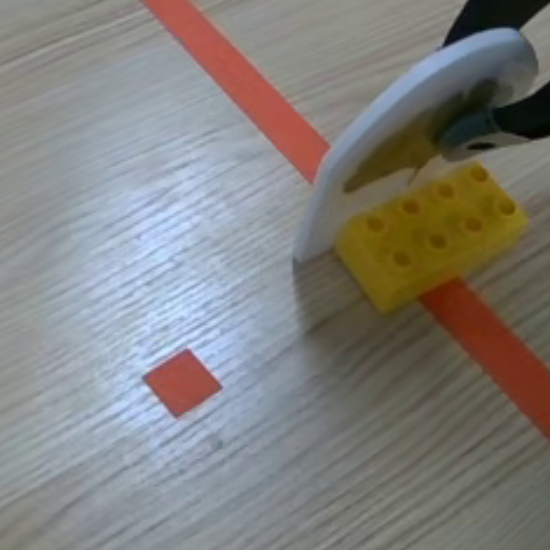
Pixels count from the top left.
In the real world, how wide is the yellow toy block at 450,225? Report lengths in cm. Approximately 3.5 centimetres
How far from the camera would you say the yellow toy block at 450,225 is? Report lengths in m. Approximately 0.334 metres
